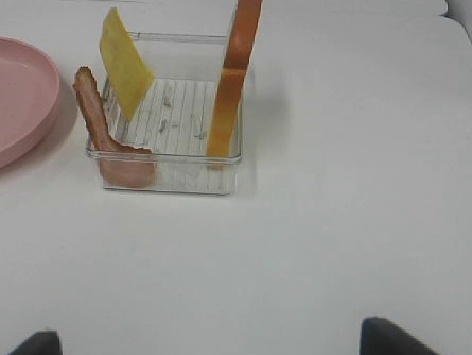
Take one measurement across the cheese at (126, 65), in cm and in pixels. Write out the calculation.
Actual size ≈ 8.9 cm
Endpoints: (107, 15), (140, 101)
Apparent size = √((140 − 107)² + (101 − 15)²) = 92 px
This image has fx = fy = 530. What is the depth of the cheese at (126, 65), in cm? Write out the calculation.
Depth = focal length × actual size ÷ apparent size = 530 × 8.9 ÷ 92 = 51.3 cm
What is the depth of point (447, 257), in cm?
43.3
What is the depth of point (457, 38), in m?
0.639
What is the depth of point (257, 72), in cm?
59.5
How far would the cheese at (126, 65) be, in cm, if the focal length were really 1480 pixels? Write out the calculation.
Depth = focal length × actual size ÷ apparent size = 1480 × 8.9 ÷ 92 = 143.2 cm
